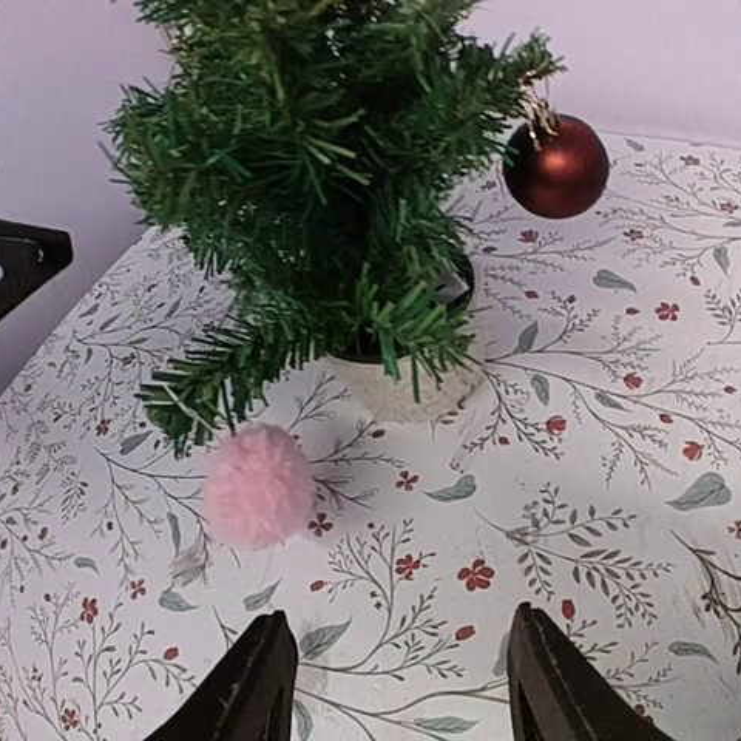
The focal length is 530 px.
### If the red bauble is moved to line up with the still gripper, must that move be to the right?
No

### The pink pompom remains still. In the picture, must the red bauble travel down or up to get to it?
Down

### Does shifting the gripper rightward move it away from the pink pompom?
Yes

